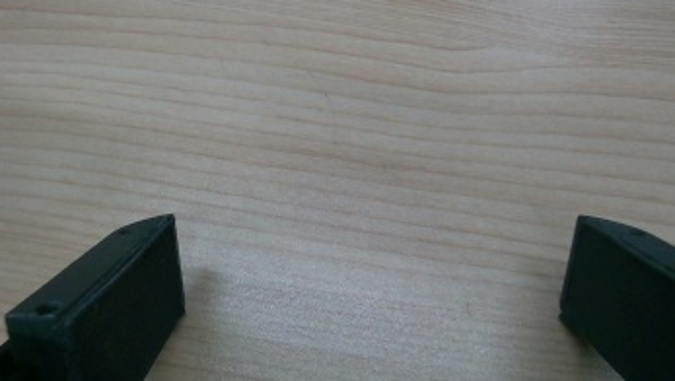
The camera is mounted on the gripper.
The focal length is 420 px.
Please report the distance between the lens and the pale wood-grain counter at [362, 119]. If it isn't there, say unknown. About 5.6 inches
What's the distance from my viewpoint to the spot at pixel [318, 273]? About 4.6 inches
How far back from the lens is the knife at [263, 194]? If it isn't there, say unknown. unknown
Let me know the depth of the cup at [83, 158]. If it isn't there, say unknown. unknown
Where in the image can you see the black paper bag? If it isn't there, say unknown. unknown
